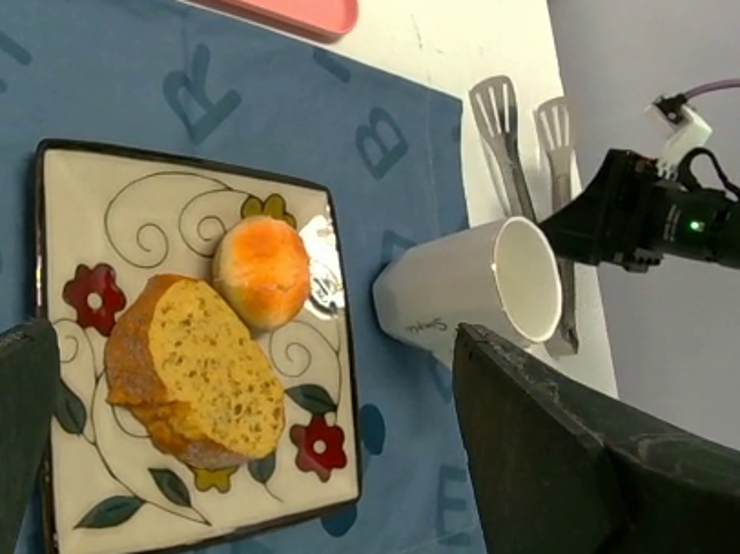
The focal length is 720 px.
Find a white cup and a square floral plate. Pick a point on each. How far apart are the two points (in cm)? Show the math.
White cup: pixel (493, 274), depth ≈ 43.8 cm
Square floral plate: pixel (128, 215), depth ≈ 39.2 cm
Offset across the image ≈ 21.6 cm
Depth offset = 43.8 - 39.2 = 4.6 cm
Distance = √(offset across the image² + depth offset²) = √(21.6² + 4.6²) = 22.1 cm
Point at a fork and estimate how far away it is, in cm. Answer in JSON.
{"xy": [553, 115], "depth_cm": 80.1}
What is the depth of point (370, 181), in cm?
55.4
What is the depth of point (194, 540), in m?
0.374
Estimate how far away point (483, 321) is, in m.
0.452
